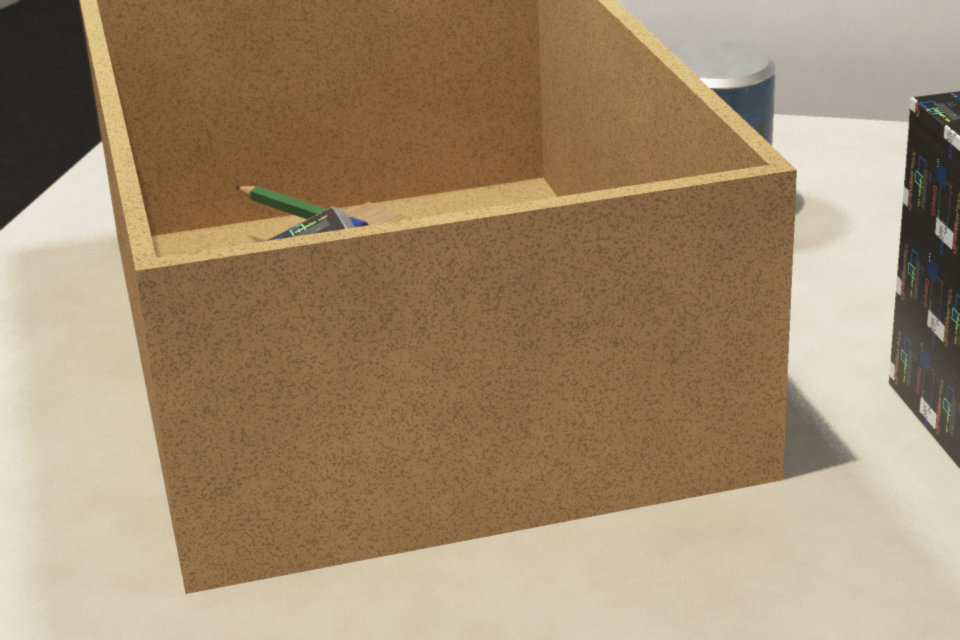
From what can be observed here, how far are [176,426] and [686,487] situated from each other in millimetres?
256

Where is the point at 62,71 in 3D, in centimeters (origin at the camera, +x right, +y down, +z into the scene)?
(-87.1, -51.8, 369.8)

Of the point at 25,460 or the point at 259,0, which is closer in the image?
the point at 25,460

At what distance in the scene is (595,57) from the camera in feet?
3.460

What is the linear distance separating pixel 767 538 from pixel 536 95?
0.439 meters

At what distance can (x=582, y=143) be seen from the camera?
3.647ft

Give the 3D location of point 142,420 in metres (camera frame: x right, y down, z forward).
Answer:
(-0.184, 0.055, 0.968)

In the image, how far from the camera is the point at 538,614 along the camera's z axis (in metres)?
0.804

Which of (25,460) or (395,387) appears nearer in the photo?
(395,387)

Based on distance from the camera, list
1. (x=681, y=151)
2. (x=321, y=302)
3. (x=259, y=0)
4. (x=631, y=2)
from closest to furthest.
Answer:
(x=321, y=302), (x=681, y=151), (x=259, y=0), (x=631, y=2)

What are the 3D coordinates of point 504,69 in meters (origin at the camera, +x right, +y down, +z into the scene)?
(0.016, -0.166, 1.176)

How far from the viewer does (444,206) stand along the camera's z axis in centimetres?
118.6

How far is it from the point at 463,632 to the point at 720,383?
17.4 centimetres

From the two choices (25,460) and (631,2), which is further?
(631,2)

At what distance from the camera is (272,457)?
807 mm

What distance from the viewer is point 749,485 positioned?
0.886 meters

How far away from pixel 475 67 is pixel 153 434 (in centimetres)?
35.8

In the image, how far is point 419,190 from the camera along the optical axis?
3.939 feet

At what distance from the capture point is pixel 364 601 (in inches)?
32.22

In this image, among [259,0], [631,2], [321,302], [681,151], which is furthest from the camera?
[631,2]

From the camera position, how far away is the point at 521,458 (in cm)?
84.3

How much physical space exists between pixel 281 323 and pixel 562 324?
130 mm

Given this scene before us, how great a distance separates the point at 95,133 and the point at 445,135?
2.327 meters
